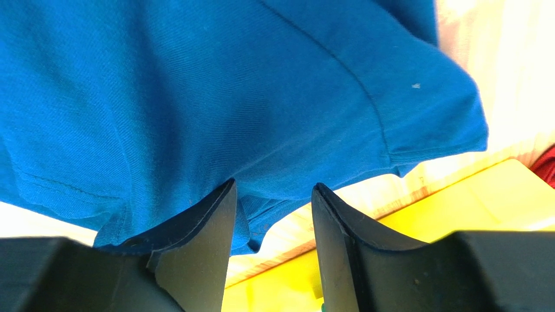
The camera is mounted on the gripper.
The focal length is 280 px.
the yellow bin at (x=456, y=208) depth:
25.2 centimetres.
distant one of pixel (x=527, y=189), pixel (x=226, y=34):
Pixel (x=527, y=189).
farther of pixel (x=240, y=204) and pixel (x=524, y=190):
Pixel (x=524, y=190).
line length pixel (x=456, y=71) to the yellow bin at (x=456, y=208):
16.0 centimetres.
